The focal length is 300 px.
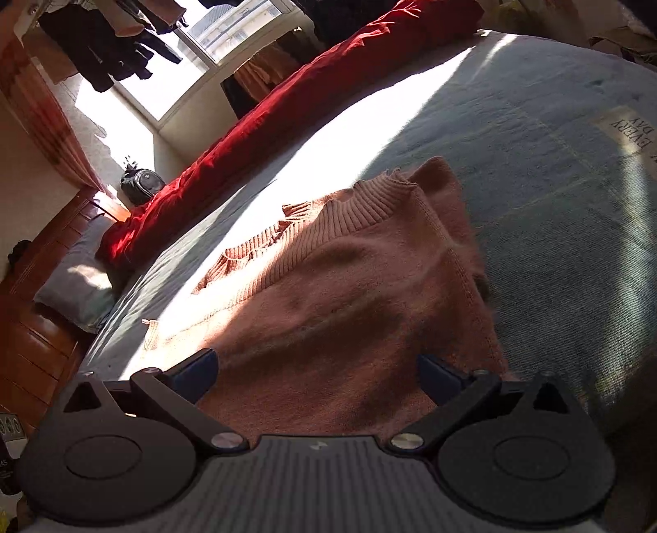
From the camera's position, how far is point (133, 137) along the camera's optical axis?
205.2 cm

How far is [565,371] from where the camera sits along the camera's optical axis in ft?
0.390

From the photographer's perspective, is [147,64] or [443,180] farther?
[147,64]

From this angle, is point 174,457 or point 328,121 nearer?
point 174,457

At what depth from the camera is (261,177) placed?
0.715 metres

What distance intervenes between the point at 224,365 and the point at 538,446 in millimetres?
255

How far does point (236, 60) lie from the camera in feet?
6.334

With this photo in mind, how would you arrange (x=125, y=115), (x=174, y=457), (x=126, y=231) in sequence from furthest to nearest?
(x=125, y=115) → (x=126, y=231) → (x=174, y=457)

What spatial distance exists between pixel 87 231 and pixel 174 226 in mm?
733

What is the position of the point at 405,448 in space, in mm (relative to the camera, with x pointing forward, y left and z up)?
(54, -18, -35)

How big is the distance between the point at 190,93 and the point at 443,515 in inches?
113.69

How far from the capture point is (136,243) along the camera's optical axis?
1.096 metres

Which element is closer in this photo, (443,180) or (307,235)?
(443,180)

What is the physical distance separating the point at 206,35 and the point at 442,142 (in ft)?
8.607

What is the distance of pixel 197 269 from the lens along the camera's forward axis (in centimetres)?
58.3

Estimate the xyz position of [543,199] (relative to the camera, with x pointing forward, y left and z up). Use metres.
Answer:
(0.184, -0.175, 0.064)

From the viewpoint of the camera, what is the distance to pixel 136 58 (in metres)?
1.372

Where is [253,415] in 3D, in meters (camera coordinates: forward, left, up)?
(0.217, 0.050, -0.103)

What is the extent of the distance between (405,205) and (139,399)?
0.231m

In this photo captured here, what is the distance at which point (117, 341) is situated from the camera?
69.5cm

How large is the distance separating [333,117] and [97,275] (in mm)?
1217

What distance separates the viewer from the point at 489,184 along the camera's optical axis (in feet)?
0.752

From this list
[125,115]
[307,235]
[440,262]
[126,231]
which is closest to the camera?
[440,262]
